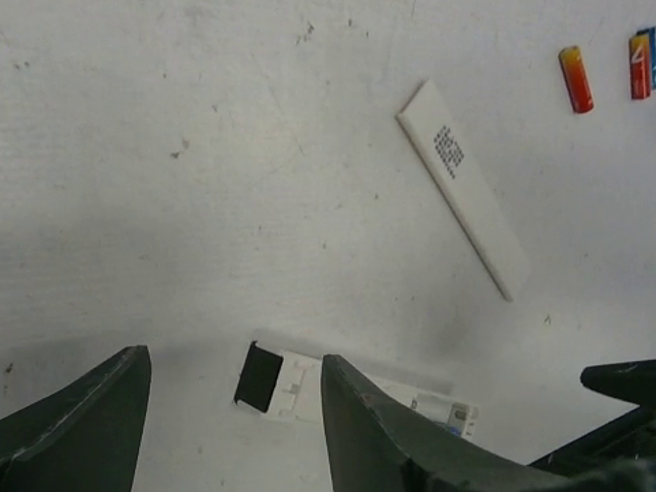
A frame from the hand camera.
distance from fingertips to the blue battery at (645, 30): 16.3 inches
